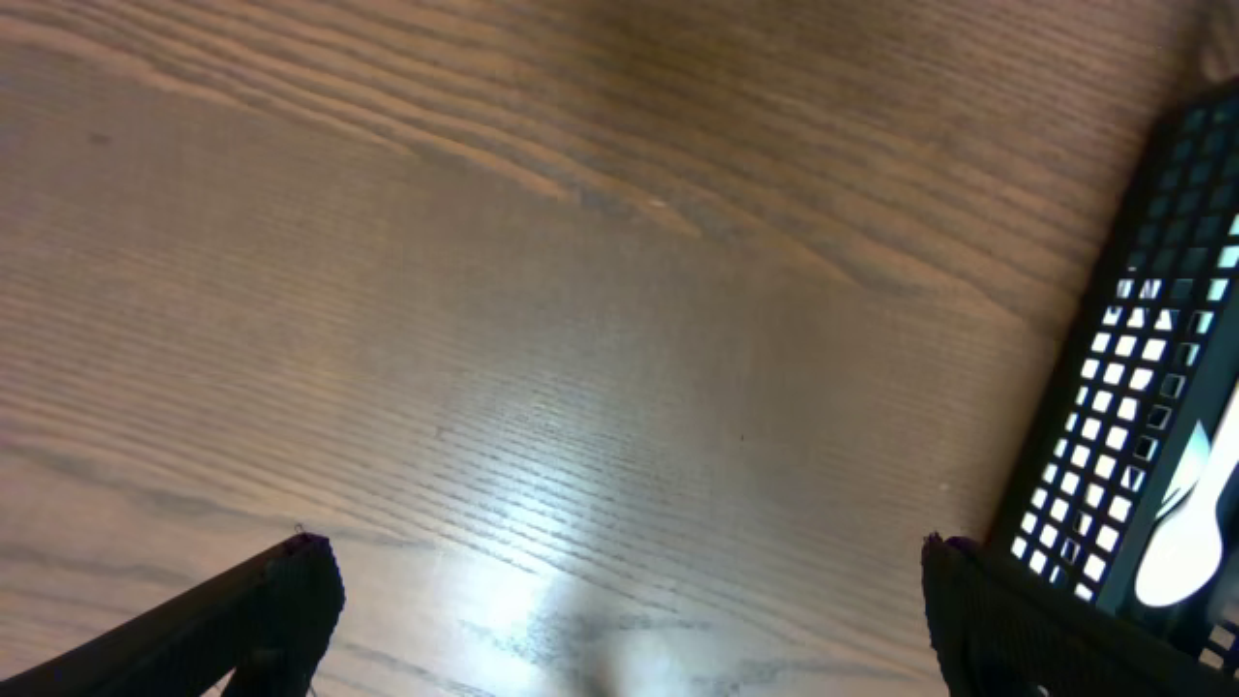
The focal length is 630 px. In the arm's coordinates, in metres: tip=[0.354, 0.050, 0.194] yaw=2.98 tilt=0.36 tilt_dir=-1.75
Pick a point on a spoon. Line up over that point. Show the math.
Spoon: pixel (1181, 562)
Where the gripper would land: (619, 378)
Offset right in the image ≈ 0.268 m
Offset up in the image ≈ -0.084 m
Image right, in the arm's axes = (cos(yaw), sin(yaw)) = (cos(2.98), sin(2.98)) = (-0.987, 0.161)
Image up, in the arm's axes = (-sin(yaw), cos(yaw)) = (-0.161, -0.987)
Move = offset right × image right + offset up × image up = 0.268 × (-0.987, 0.161) + (-0.084) × (-0.161, -0.987) = (-0.251, 0.126) m
Goal = tip + move = (0.354, 0.050) + (-0.251, 0.126) = (0.103, 0.176) m
Distance to move = √((-0.251)² + 0.126²) = 0.281 m
Already lined up (within 0.02 m)? 0.281 ≥ 0.02, so no
